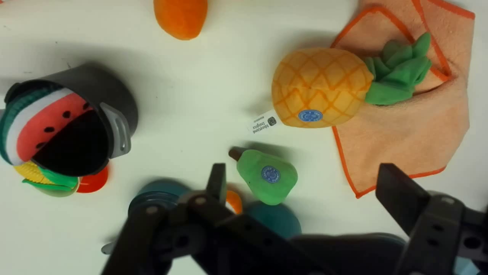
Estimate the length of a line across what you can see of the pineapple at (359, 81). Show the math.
True size ≈ 14.8 cm
Endpoints: (271, 93), (425, 73)
Size in pixels = √((425 - 271)² + (93 - 73)²) = 155 px
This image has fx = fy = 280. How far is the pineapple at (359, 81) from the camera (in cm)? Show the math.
Depth = focal length × true size / size in pixels = 280 × 14.8 / 155 = 26.7 cm
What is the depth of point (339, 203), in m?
0.429
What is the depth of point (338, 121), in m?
0.287
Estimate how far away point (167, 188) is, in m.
0.410
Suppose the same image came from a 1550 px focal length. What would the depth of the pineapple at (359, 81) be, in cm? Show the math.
Depth = focal length × true size / size in pixels = 1550 × 14.8 / 155 = 148.0 cm
